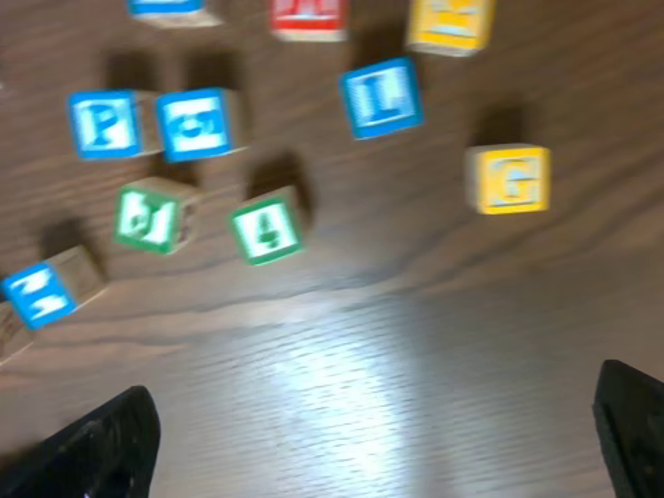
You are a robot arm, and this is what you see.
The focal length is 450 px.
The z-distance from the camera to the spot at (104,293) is 10.9 inches.
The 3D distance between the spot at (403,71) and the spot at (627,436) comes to 6.5 inches.
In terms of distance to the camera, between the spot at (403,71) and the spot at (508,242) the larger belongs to the spot at (508,242).
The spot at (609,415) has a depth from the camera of 3.4 inches.
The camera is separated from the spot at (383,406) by 11.1 inches.
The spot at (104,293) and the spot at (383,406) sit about 7.2 inches from each other.
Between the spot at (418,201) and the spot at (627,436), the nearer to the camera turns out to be the spot at (627,436).
